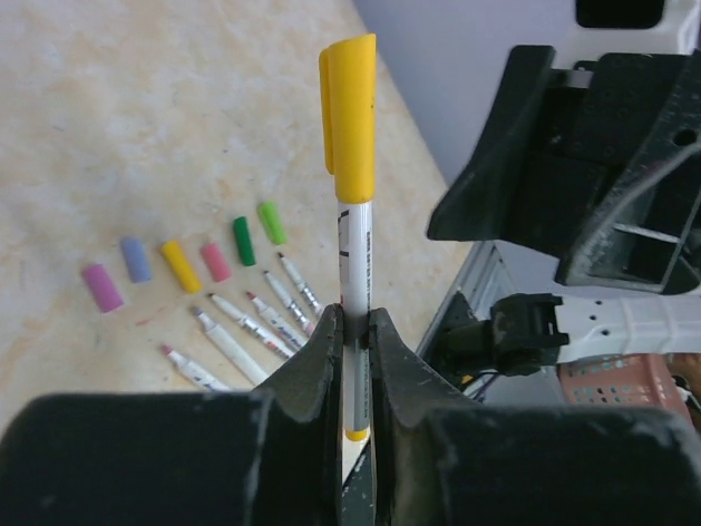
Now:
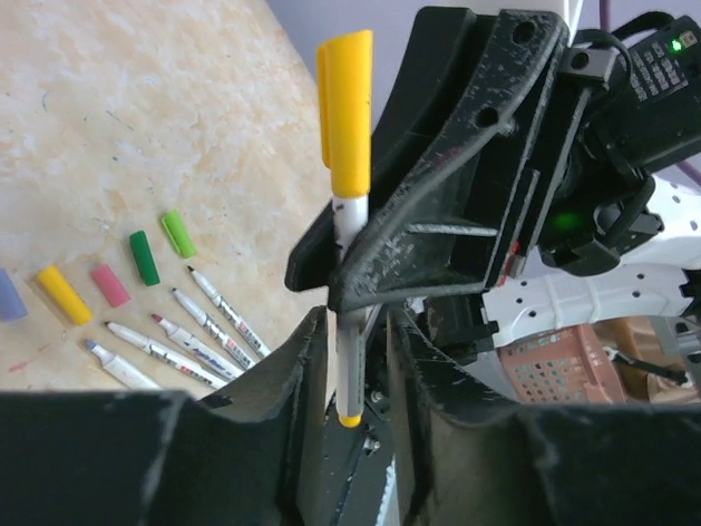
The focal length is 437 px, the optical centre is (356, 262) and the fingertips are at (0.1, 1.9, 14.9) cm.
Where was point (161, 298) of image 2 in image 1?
[255, 278]
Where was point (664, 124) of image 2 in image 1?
out of view
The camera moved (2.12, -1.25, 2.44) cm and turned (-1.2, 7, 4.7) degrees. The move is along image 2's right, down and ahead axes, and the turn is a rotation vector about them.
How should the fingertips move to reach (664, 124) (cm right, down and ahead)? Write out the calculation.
Same point in image 1: out of view, so can't triangulate
Depth ~ 20.1 cm
Right of the camera ~ 14.4 cm
Down from the camera ~ -6.5 cm
Offset = (right, down, depth) - fingertips = (14.4, -6.5, 20.1) - (0.1, 1.9, 14.9) = (14.3, -8.4, 5.2) cm
Between the fingers? no
